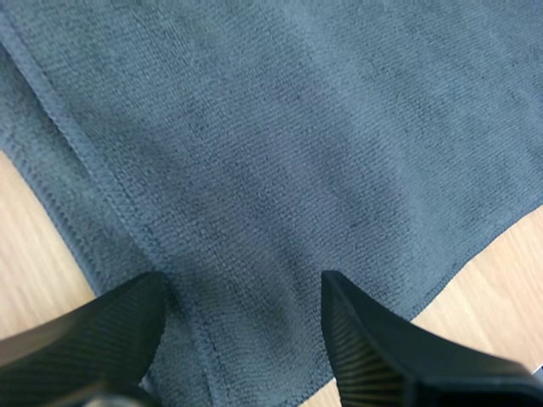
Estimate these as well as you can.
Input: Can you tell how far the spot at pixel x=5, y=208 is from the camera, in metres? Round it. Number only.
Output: 0.11
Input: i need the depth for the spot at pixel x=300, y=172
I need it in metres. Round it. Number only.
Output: 0.14
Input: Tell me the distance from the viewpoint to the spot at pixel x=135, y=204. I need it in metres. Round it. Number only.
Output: 0.09
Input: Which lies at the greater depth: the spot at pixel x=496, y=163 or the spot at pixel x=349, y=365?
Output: spot at pixel x=496, y=163
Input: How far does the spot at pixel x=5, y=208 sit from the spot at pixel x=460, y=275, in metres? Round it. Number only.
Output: 0.21
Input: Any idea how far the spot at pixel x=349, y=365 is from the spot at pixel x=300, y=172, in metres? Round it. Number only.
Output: 0.08
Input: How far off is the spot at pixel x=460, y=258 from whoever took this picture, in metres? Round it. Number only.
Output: 0.17
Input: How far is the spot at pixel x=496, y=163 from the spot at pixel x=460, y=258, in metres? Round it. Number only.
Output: 0.06
